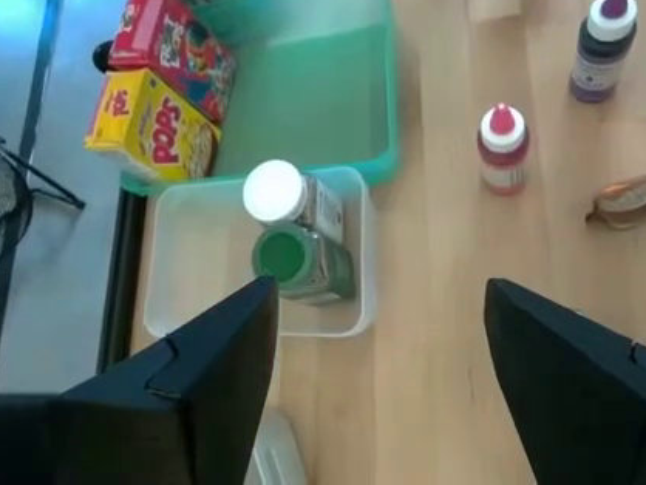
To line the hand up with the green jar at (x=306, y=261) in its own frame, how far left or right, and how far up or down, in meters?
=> Left by 0.03 meters; down by 0.09 meters
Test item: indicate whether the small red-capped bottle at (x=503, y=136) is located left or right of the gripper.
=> Right
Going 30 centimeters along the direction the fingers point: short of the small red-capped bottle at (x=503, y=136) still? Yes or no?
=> No
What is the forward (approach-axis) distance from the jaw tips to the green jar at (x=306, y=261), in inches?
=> 8 inches
